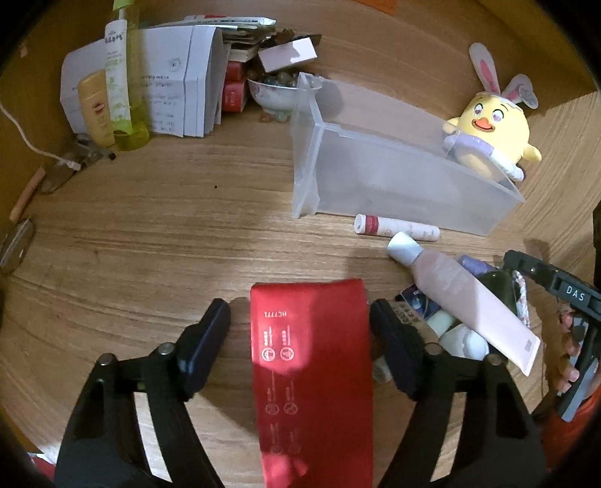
### what is distance of the surface at (493, 280) to the camera
In centimeters, please. Format: JSON
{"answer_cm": 13.4}

### what is distance of the surface at (240, 115) to the camera
In centimeters, please. Format: JSON
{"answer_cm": 28.0}

### what is distance of the surface at (192, 232) to the camera
In centimeters, please. Format: JSON
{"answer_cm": 15.1}

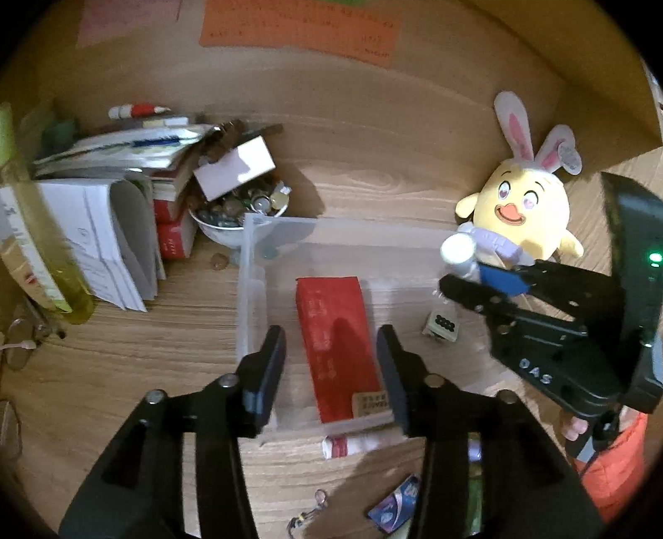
### what is distance of the surface at (228, 357) to the camera
In centimeters, please. Format: JSON
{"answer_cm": 19.0}

### what is distance of the surface at (277, 190) to the camera
In centimeters, please. Format: JSON
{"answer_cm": 25.8}

### what is distance of the surface at (415, 383) to the camera
In centimeters, please. Format: JSON
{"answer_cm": 8.0}

